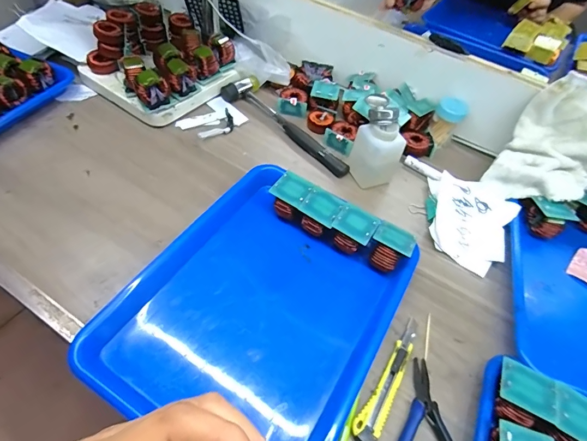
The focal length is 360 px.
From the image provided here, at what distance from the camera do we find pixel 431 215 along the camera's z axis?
1.692 ft

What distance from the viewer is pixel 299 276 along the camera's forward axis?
43.7 cm

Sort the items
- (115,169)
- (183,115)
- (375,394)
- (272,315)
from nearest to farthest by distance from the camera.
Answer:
(375,394) → (272,315) → (115,169) → (183,115)

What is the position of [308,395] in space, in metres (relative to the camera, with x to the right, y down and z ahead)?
(0.015, 0.172, 0.354)

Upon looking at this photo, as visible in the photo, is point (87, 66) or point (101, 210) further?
point (87, 66)

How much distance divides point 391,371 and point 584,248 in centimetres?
36.1

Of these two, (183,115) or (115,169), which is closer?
(115,169)

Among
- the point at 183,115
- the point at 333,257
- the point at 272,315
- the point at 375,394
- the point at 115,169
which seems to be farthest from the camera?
the point at 183,115

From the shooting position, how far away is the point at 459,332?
0.415 metres

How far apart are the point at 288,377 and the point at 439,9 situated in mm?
1075

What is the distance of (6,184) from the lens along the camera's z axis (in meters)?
0.479

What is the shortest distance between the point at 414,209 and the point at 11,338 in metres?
1.192

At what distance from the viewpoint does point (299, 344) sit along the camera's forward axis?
1.266ft

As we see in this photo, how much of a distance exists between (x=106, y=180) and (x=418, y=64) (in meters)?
0.523

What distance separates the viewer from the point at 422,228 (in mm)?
510

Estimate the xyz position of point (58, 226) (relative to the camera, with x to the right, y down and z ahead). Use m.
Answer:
(-0.293, 0.008, 0.450)

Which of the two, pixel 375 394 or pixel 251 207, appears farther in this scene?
pixel 251 207

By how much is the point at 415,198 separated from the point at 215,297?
0.328 metres

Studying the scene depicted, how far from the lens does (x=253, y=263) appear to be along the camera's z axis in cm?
44.2

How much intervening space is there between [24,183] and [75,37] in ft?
1.024

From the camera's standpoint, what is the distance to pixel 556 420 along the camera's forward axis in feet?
1.037

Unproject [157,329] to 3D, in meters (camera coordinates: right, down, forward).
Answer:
(-0.141, 0.113, 0.374)

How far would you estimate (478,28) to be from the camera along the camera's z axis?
3.319 feet
